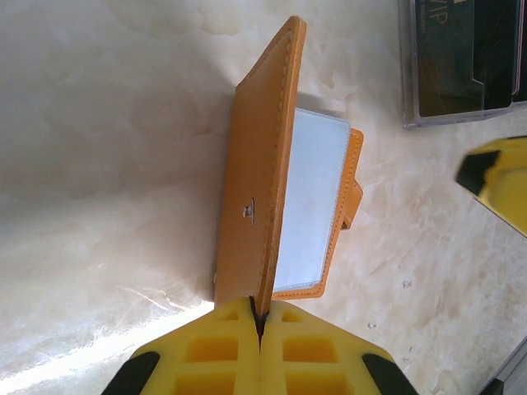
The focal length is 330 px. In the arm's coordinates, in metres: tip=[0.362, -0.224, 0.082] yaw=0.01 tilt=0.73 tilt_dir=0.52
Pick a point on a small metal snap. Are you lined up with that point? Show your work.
Small metal snap: pixel (249, 211)
Going straight down, the gripper lands at: (169, 261)
Gap right in the image: about 0.006 m
Gap up in the image: about 0.028 m
Image right, in the arm's axes = (cos(yaw), sin(yaw)) = (cos(0.01), sin(0.01)) = (1.000, 0.010)
Image up, in the arm's axes = (-sin(yaw), cos(yaw)) = (-0.010, 1.000)
Move = gap right * image right + gap up * image up = 0.006 * (1.000, 0.010) + 0.028 * (-0.010, 1.000) = (0.006, 0.028) m
Goal = tip + move = (0.362, -0.224) + (0.006, 0.028) = (0.368, -0.196) m
Length of the move = sqrt(0.006^2 + 0.028^2) = 0.029 m
Lined up (within 0.02 m)? 0.029 >= 0.02, so no
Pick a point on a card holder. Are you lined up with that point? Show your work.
Card holder: pixel (258, 164)
Going straight down, the gripper lands at: (169, 261)
Gap right in the image: about 0.005 m
Gap up in the image: about 0.044 m
Image right, in the arm's axes = (cos(yaw), sin(yaw)) = (cos(0.01), sin(0.01)) = (1.000, 0.010)
Image up, in the arm's axes = (-sin(yaw), cos(yaw)) = (-0.010, 1.000)
Move = gap right * image right + gap up * image up = 0.005 * (1.000, 0.010) + 0.044 * (-0.010, 1.000) = (0.005, 0.044) m
Goal = tip + move = (0.362, -0.224) + (0.005, 0.044) = (0.367, -0.180) m
Length of the move = sqrt(0.005^2 + 0.044^2) = 0.044 m
Lined up (within 0.02 m)? 0.044 >= 0.02, so no
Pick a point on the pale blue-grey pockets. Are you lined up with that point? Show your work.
Pale blue-grey pockets: pixel (309, 206)
Going straight down, the gripper lands at: (169, 261)
Gap right in the image: about 0.070 m
Gap up in the image: about 0.021 m
Image right, in the arm's axes = (cos(yaw), sin(yaw)) = (cos(0.01), sin(0.01)) = (1.000, 0.010)
Image up, in the arm's axes = (-sin(yaw), cos(yaw)) = (-0.010, 1.000)
Move = gap right * image right + gap up * image up = 0.070 * (1.000, 0.010) + 0.021 * (-0.010, 1.000) = (0.070, 0.022) m
Goal = tip + move = (0.362, -0.224) + (0.070, 0.022) = (0.432, -0.202) m
Length of the move = sqrt(0.070^2 + 0.022^2) = 0.073 m
Lined up (within 0.02 m)? 0.073 >= 0.02, so no
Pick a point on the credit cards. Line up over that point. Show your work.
Credit cards: pixel (461, 62)
Going straight down, the gripper lands at: (169, 261)
Gap right in the image: about 0.186 m
Gap up in the image: about 0.111 m
Image right, in the arm's axes = (cos(yaw), sin(yaw)) = (cos(0.01), sin(0.01)) = (1.000, 0.010)
Image up, in the arm's axes = (-sin(yaw), cos(yaw)) = (-0.010, 1.000)
Move = gap right * image right + gap up * image up = 0.186 * (1.000, 0.010) + 0.111 * (-0.010, 1.000) = (0.185, 0.113) m
Goal = tip + move = (0.362, -0.224) + (0.185, 0.113) = (0.547, -0.111) m
Length of the move = sqrt(0.185^2 + 0.113^2) = 0.217 m
Lined up before moving (within 0.02 m)? 0.217 >= 0.02, so no
